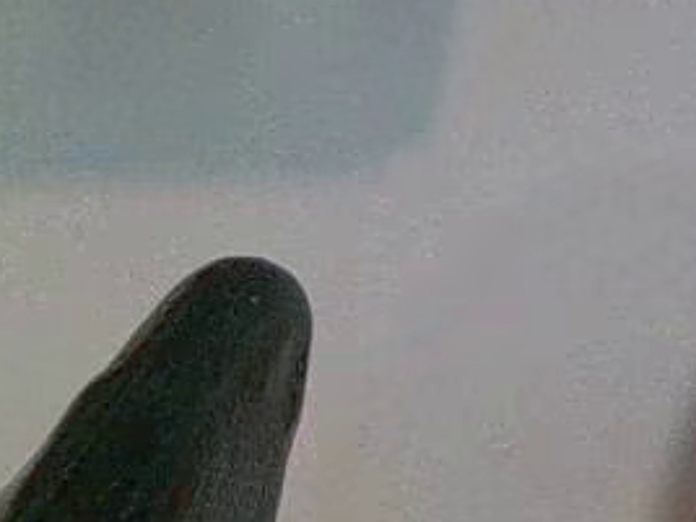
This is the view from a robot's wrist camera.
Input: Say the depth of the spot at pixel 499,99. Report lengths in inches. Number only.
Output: 13.0
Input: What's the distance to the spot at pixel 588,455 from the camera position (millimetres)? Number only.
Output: 198
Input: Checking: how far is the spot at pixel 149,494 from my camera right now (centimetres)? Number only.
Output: 6.9
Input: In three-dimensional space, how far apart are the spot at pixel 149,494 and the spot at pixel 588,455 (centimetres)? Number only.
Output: 14.3
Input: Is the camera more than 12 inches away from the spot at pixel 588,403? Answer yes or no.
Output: No
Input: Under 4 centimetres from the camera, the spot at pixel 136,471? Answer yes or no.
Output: No
